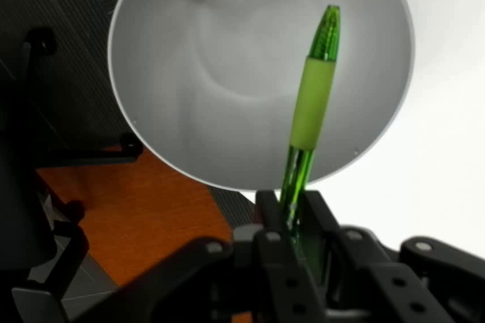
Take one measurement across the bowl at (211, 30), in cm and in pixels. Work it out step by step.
Real size ≈ 16.9 cm
Opposite edges: (110, 78), (410, 78)
Size in pixels = 410 − 110 = 300 px
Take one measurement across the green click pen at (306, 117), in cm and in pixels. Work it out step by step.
Real size ≈ 1.1 cm
Opposite edges: (294, 114), (322, 121)
Size in pixels = √((322 − 294)² + (121 − 114)²) = 29 px
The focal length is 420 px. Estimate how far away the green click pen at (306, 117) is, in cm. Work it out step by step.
Distance = focal length × real size ÷ size in pixels = 420 × 1.1 ÷ 29 = 15.9 cm
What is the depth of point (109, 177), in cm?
132.6
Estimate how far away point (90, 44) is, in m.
1.068
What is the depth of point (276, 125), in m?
0.319
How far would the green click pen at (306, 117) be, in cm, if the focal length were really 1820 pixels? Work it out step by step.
Distance = focal length × real size ÷ size in pixels = 1820 × 1.1 ÷ 29 = 69.0 cm
